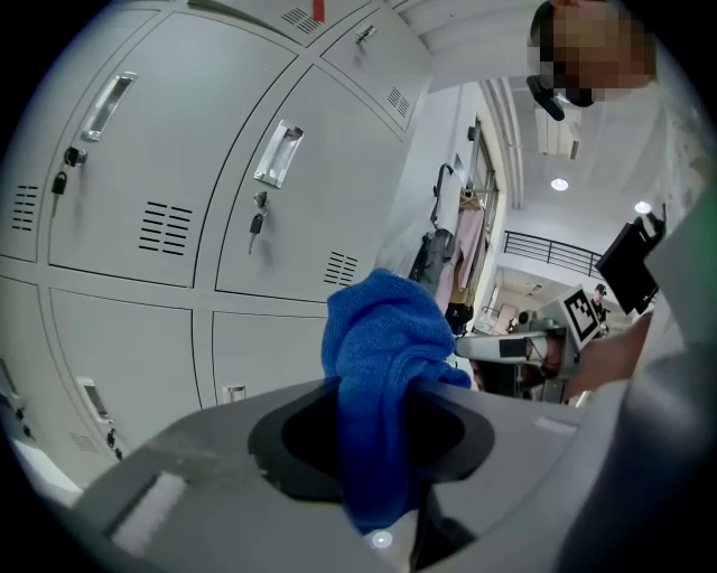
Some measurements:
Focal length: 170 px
For the spot at 282,249 and the spot at 445,331, how much farther from the camera is the first?
By about 15.1 centimetres.
For the spot at 227,335 and the spot at 355,387, how much farther from the camera is the first?
By about 14.0 centimetres.
For the spot at 231,206 and the spot at 376,373, how much farther from the camera is the first?
By about 9.4 centimetres.
How far is the spot at 453,223 from where the picture was taken?
The spot at 453,223 sits about 103.2 centimetres away.
What distance separates the spot at 376,373 from the spot at 355,387?
Approximately 1.5 centimetres.
Measure the spot at 282,249 to the spot at 231,206, straight line.
9.8 centimetres or so.
Please determine how far apart the spot at 227,335 and the spot at 445,331 are.
It comes to 30.0 centimetres.
